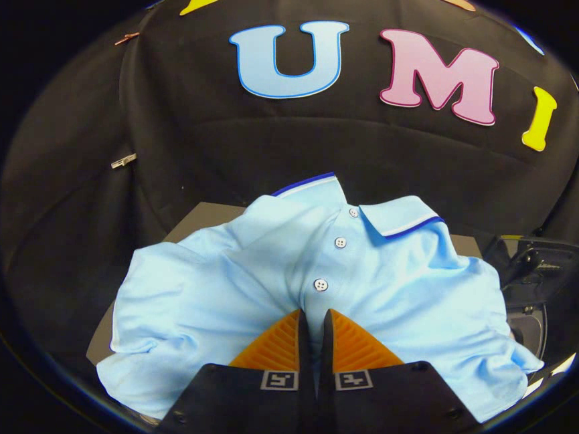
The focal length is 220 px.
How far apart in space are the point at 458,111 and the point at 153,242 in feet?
4.117

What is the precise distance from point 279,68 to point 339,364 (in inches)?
26.54

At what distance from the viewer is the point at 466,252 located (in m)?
0.188

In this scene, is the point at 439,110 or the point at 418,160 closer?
the point at 439,110

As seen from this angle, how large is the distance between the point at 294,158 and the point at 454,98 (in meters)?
0.546

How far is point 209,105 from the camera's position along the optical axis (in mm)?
570

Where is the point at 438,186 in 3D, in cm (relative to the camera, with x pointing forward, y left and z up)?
(60.6, -49.3, 12.4)

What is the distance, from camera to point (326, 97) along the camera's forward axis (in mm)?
516

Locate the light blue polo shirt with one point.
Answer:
(205,292)

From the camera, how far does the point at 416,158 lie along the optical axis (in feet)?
1.872

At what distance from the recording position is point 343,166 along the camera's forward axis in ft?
2.147

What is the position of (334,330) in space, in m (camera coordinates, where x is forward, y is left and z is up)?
(0.107, -0.024, -0.074)

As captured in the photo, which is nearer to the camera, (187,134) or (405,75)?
(405,75)

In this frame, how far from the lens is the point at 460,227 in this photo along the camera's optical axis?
678mm

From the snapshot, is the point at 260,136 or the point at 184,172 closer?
the point at 260,136

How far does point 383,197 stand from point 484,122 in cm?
47.3

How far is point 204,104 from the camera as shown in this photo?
56.8 cm

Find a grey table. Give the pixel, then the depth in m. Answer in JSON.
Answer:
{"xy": [205, 216], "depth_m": 0.295}

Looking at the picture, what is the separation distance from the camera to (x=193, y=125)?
624mm
